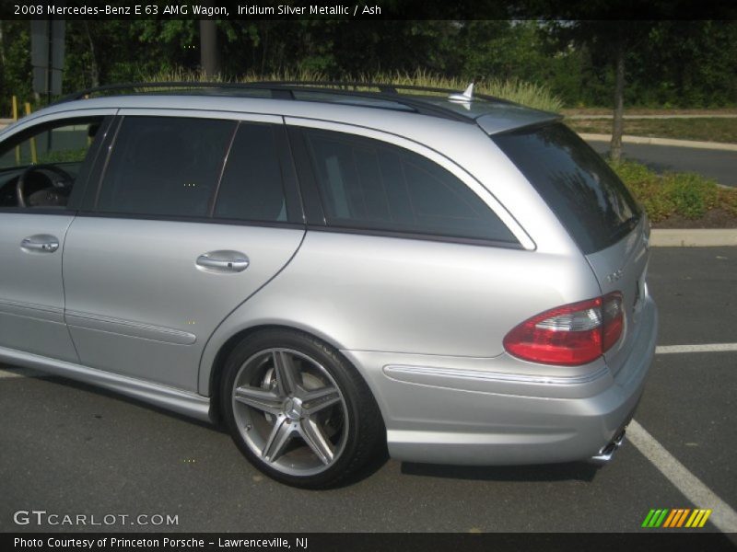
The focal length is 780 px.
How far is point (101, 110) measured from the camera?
3.96 metres

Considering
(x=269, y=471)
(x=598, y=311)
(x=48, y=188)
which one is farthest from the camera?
(x=48, y=188)

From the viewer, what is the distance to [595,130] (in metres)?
23.6

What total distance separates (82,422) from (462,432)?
2146 millimetres

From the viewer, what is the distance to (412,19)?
72.9ft

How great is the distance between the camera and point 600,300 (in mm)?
2941

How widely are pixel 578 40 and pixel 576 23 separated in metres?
0.41

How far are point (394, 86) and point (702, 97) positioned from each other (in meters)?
30.8

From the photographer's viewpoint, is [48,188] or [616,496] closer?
[616,496]

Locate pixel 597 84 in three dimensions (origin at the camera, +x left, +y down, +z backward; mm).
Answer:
(-9427, -7909, -31969)

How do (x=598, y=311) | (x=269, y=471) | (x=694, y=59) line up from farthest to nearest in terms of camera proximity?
(x=694, y=59)
(x=269, y=471)
(x=598, y=311)

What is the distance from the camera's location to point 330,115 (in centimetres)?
341

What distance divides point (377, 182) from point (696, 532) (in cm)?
195

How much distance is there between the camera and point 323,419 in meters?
3.43

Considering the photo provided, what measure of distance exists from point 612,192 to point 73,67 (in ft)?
93.5

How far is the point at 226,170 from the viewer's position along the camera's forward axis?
3574 mm

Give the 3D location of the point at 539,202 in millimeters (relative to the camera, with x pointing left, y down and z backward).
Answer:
(-662, -284, -3006)

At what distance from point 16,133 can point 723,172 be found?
46.0 ft

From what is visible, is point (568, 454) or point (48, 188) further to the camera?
point (48, 188)

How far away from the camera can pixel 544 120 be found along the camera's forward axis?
369 cm

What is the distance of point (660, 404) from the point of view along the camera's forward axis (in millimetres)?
4434

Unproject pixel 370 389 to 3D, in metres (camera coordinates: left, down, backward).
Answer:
(-0.01, 0.46, -3.16)

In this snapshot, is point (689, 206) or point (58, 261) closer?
point (58, 261)
